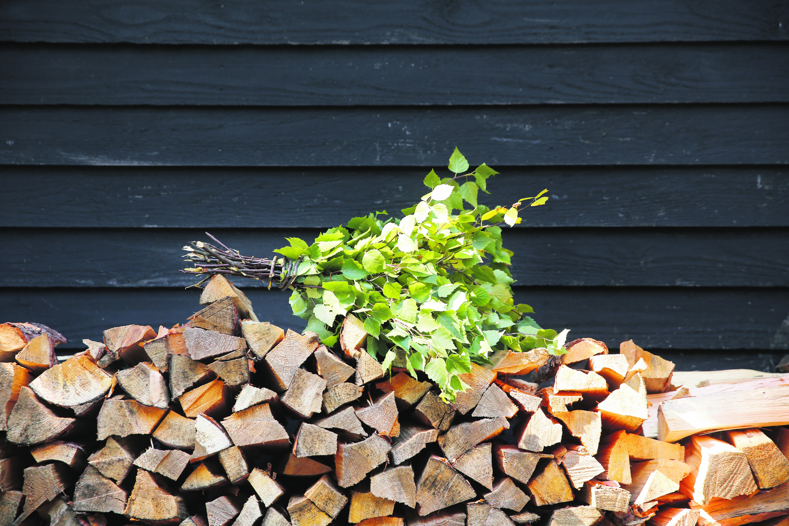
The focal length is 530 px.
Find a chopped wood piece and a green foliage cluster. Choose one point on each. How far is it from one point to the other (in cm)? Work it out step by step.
Chopped wood piece: at (716, 471), depth ≈ 105.1 cm
Green foliage cluster: at (422, 281), depth ≈ 108.8 cm
Gap in the image plane ≈ 68.4 cm
Depth gap = 108.8 − 105.1 = 3.7 cm
Distance = √(gap in the image plane² + depth gap²) = √(68.4² + 3.7²) = 68.5 cm
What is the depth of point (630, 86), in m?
1.47
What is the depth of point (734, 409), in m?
1.10
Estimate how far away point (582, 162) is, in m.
1.50
